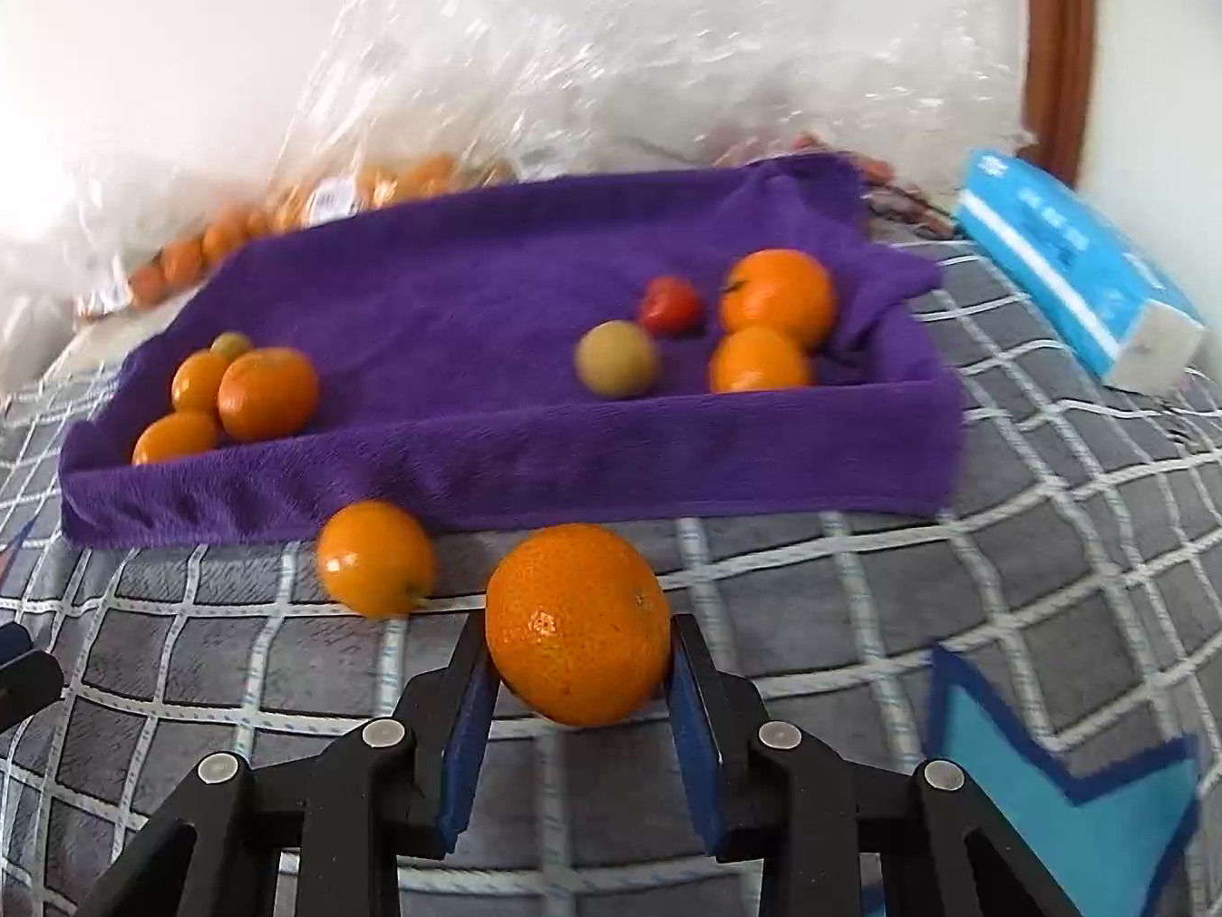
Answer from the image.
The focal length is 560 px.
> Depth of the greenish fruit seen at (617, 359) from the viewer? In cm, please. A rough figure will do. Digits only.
18
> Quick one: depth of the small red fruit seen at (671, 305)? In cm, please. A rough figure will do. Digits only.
20
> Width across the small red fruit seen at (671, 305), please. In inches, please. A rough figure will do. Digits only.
1
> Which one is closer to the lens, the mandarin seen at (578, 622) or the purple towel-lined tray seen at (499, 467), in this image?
mandarin
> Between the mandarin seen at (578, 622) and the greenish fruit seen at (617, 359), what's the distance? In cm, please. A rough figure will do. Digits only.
11
